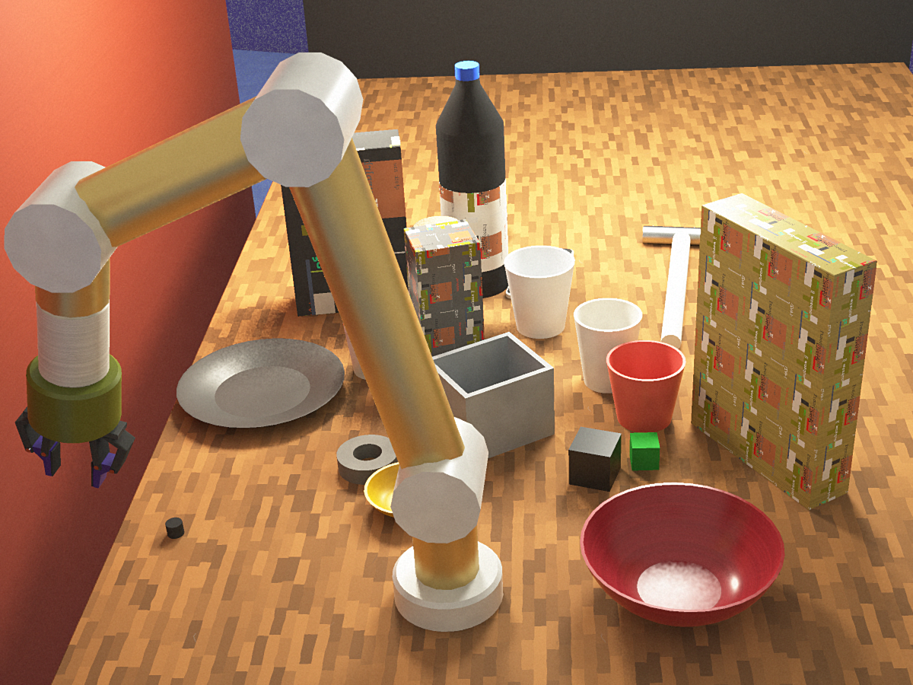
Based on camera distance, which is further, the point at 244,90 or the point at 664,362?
the point at 244,90

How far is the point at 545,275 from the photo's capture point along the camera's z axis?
1681 mm

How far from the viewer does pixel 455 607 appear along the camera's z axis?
3.878 ft

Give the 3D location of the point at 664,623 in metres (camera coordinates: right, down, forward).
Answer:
(0.186, 0.251, 1.159)

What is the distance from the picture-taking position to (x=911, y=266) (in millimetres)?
1771

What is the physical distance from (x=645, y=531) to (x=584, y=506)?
0.092 metres

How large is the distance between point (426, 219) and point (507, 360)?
259mm

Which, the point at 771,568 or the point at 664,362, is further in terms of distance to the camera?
the point at 664,362

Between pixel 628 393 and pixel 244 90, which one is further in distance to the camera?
pixel 244 90

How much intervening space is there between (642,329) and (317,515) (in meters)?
0.525

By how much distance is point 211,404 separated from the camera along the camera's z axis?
1546mm

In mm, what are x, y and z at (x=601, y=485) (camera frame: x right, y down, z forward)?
(153, 151, 1371)

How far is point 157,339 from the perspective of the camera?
2.047m

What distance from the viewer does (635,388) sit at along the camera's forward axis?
4.664ft

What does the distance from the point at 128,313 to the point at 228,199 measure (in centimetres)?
65.1

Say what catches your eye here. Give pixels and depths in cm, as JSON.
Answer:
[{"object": "bin", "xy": [503, 403], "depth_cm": 141.0}, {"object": "cup", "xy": [602, 339], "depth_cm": 148.9}]

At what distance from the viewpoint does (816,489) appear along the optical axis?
1317 millimetres

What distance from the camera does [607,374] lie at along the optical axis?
151.8cm
